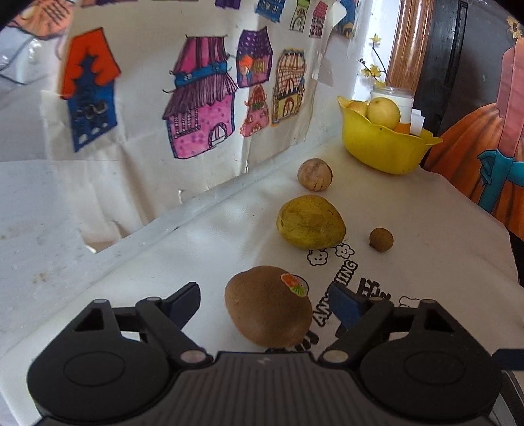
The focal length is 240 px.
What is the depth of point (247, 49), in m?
0.19
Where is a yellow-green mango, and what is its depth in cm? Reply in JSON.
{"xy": [311, 221], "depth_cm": 21.8}
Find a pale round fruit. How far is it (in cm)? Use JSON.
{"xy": [315, 174], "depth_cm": 31.7}
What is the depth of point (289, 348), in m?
0.17
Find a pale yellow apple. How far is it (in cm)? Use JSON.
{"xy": [383, 112], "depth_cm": 31.3}
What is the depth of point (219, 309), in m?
0.19
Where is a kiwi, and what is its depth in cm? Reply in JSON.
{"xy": [269, 306], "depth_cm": 14.8}
